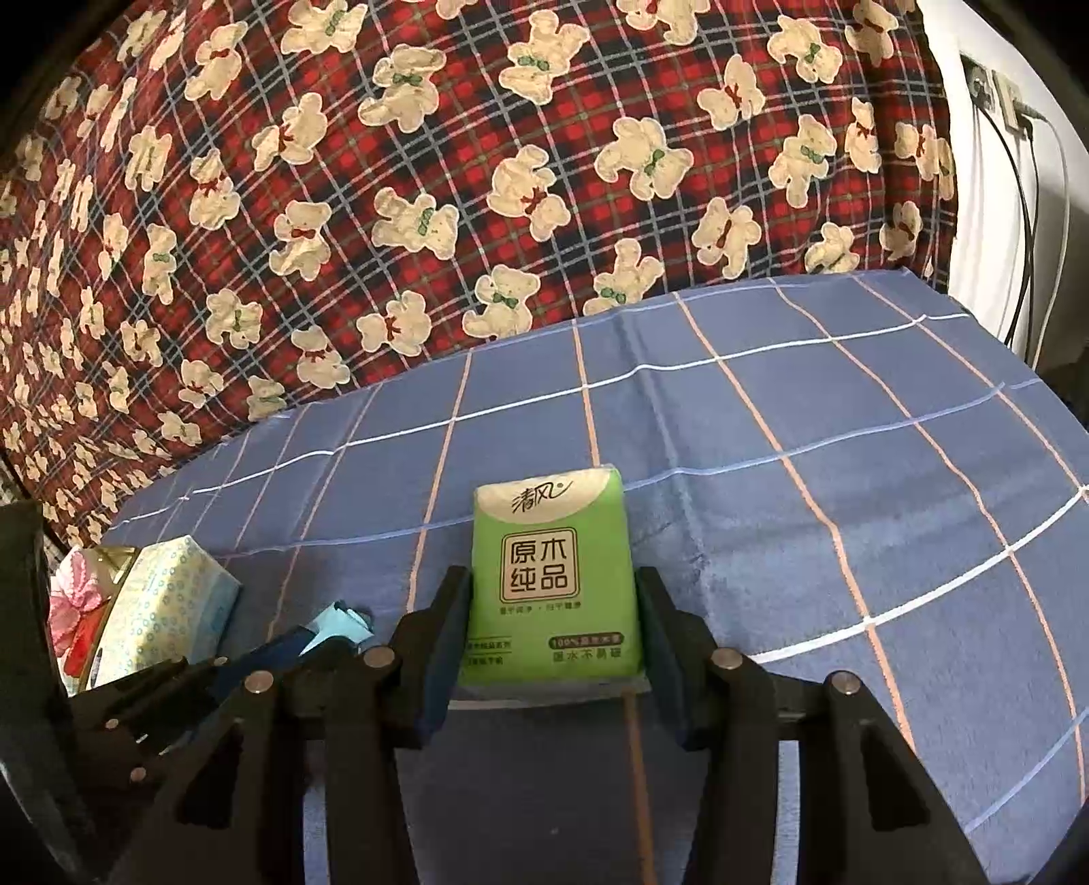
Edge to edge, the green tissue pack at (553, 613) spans 0.04 m.
